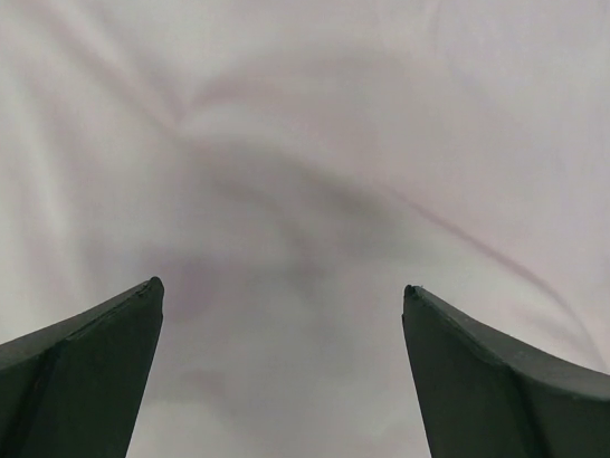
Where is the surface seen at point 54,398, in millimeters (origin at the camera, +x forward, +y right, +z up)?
(83, -49, -33)

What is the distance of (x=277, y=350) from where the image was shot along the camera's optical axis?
9.32 inches

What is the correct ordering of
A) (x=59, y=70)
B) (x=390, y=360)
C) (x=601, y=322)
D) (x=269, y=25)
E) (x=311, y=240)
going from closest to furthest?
(x=59, y=70)
(x=269, y=25)
(x=311, y=240)
(x=390, y=360)
(x=601, y=322)

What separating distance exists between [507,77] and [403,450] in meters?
0.239

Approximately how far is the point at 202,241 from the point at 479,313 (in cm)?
18.1

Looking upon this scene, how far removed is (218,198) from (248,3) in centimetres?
9.2

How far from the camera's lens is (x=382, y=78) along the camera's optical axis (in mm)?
233

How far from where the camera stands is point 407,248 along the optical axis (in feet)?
0.832

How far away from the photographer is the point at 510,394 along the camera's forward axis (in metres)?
0.073

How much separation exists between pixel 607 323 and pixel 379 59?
259 millimetres

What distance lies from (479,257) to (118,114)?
21.8cm

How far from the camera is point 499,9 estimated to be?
250mm

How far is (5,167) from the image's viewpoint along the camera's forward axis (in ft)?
0.599

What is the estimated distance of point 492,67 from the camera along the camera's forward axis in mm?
254

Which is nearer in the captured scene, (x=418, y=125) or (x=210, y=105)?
(x=210, y=105)

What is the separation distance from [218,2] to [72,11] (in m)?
0.062

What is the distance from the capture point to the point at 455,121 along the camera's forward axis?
0.252m

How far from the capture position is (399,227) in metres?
0.250

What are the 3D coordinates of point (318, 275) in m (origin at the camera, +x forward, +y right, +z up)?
(0.238, 0.008, -0.025)

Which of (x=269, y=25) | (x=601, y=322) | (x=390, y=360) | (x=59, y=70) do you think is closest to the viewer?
(x=59, y=70)

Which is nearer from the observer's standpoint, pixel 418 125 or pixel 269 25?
pixel 269 25

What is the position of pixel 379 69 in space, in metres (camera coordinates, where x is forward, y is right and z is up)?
(0.232, 0.039, 0.083)

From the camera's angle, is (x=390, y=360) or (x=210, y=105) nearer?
(x=210, y=105)
